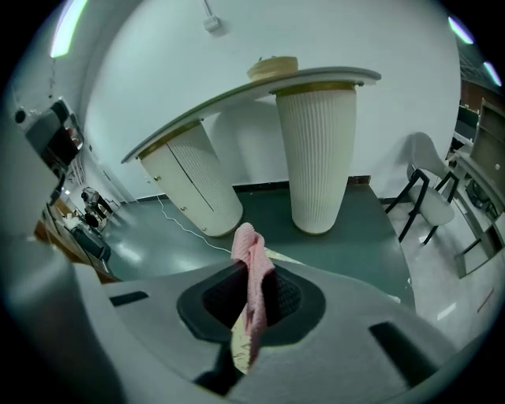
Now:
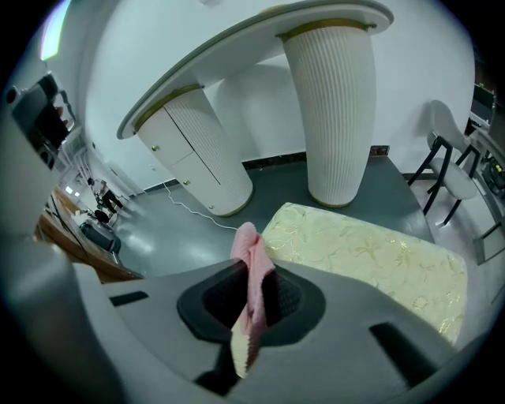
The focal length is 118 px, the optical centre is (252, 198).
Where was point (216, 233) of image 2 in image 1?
[208, 253]
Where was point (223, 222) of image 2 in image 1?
[215, 243]
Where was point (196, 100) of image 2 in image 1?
[196, 138]
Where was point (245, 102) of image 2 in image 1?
[239, 134]
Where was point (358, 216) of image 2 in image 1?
[336, 243]
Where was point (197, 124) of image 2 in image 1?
[196, 159]
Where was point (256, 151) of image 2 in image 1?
[248, 177]
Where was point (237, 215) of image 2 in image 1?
[228, 237]
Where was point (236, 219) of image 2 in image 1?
[227, 240]
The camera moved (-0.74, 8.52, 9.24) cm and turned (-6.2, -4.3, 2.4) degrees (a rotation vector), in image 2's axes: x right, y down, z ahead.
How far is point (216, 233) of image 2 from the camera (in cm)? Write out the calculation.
In image 1: (208, 253)
Lens distortion: small
Corrected for the turn = (208, 253) rotated by (6.2, 4.3, -2.4) degrees = (221, 239)
Disparity in y = 239 − 233 = 6 px, too small to triangulate
Depth by eye ≈ 76.2 cm
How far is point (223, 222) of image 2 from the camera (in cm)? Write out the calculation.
In image 1: (215, 243)
Lens distortion: small
Corrected for the turn = (215, 243) rotated by (6.2, 4.3, -2.4) degrees = (227, 229)
Disparity in y = 229 − 222 = 7 px, too small to triangulate
Depth by eye ≈ 79.7 cm
